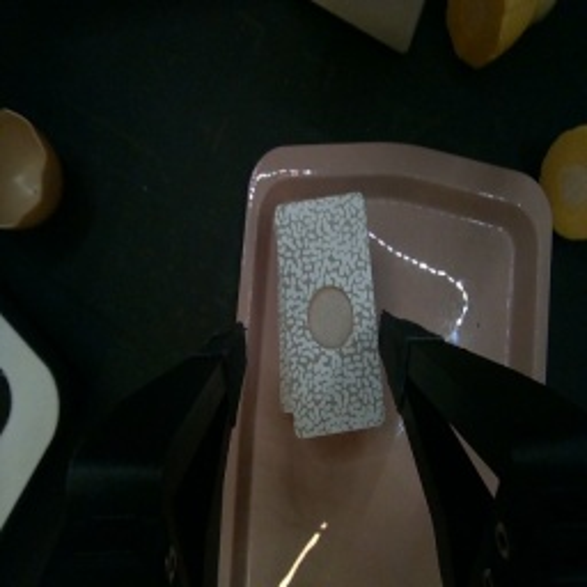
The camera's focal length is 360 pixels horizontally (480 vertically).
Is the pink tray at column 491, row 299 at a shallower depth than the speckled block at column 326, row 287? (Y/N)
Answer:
N.
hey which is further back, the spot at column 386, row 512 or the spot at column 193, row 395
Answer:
The spot at column 386, row 512.
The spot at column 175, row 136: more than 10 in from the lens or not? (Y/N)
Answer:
N.
